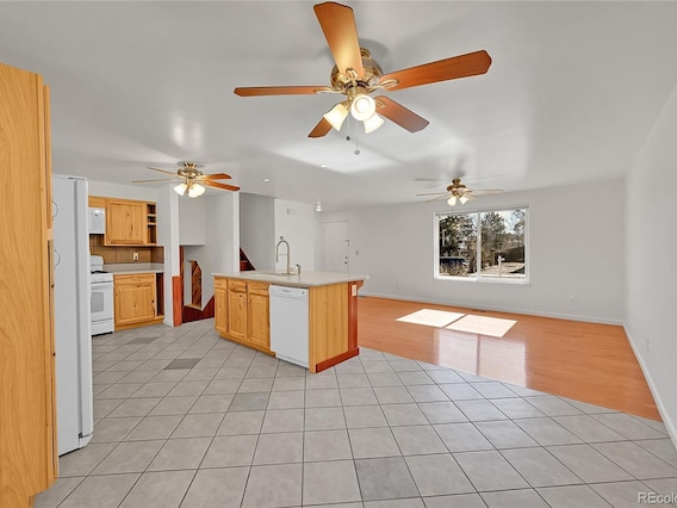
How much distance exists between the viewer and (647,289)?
2.96m

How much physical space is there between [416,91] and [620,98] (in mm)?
1547

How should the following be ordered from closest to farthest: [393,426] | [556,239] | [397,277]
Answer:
1. [393,426]
2. [556,239]
3. [397,277]

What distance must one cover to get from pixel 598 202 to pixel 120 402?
7144 millimetres

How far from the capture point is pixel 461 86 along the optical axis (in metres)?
2.00

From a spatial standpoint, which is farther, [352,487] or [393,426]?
[393,426]

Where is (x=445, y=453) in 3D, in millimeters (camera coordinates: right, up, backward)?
(684, -1283, -1919)

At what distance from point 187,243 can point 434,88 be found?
5.60m

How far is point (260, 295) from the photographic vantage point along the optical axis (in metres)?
3.67

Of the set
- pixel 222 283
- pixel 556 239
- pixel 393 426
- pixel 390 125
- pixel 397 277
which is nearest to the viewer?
pixel 393 426

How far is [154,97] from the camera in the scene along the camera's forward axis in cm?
210

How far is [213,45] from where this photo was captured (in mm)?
1582

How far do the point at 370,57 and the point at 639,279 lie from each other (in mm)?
3938

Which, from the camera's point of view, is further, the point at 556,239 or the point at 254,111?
the point at 556,239

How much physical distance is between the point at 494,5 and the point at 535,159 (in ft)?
9.70

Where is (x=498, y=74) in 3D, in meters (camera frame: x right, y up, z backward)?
(1.01, 1.13, -1.89)

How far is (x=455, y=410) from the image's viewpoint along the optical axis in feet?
7.99

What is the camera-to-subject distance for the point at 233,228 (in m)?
5.59

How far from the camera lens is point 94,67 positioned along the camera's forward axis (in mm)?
1751

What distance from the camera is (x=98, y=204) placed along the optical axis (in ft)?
15.2

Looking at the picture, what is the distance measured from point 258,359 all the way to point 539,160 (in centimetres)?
426

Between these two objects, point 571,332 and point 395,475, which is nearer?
point 395,475

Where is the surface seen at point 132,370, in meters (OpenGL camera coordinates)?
(-2.23, -1.26, -3.19)
